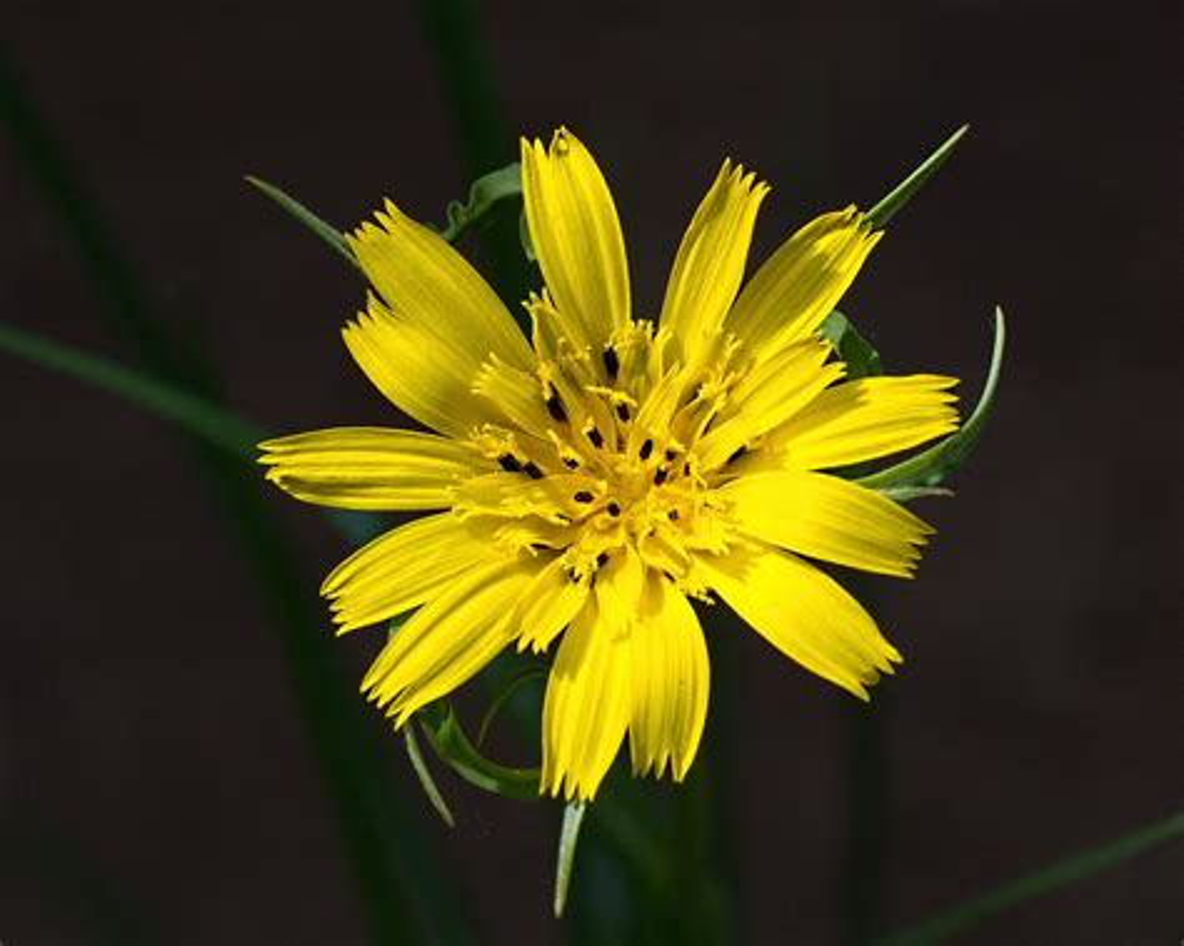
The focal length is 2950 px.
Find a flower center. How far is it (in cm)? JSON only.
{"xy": [603, 455], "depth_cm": 18.9}
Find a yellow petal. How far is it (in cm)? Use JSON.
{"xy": [370, 468], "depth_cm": 17.7}
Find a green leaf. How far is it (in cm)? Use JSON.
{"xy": [955, 443], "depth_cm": 16.6}
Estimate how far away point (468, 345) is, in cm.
18.1
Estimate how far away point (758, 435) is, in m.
0.180
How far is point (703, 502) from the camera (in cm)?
18.2
